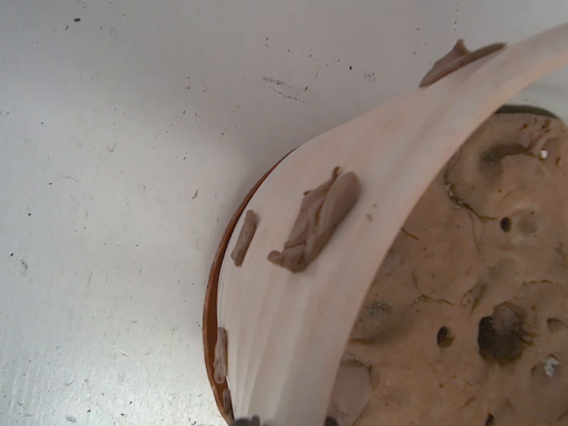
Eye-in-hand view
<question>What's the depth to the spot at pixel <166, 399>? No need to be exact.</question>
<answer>Close to 8 inches.</answer>
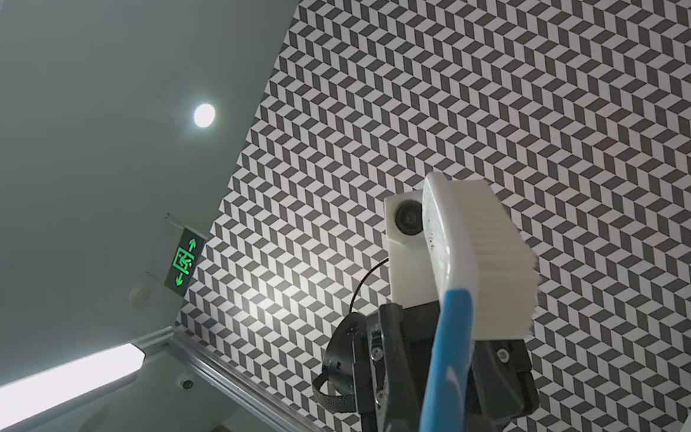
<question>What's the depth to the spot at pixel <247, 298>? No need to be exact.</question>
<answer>Close to 34 inches.</answer>
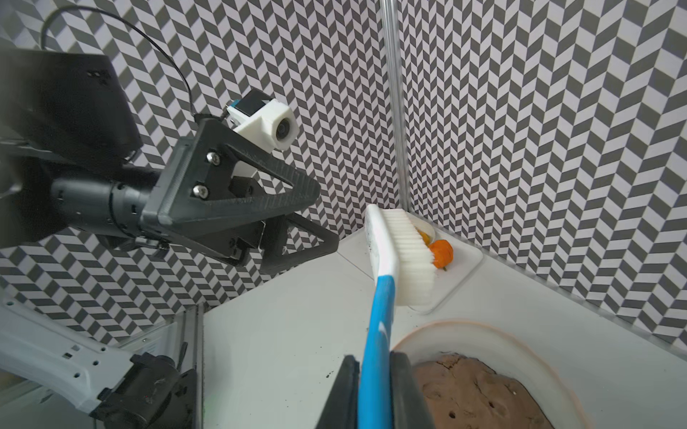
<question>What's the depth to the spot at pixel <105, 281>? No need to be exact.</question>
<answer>Close to 23 inches.</answer>
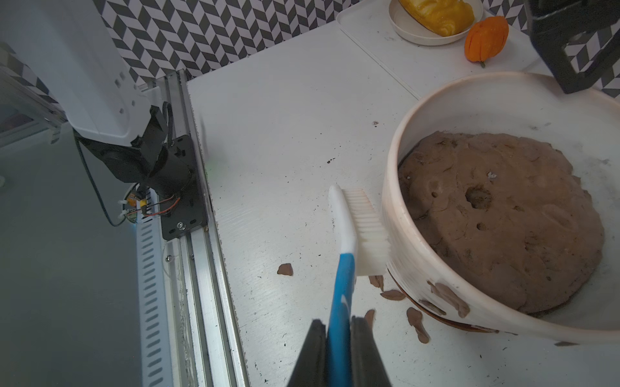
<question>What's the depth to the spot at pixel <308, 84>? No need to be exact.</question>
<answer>Close to 18 inches.</answer>
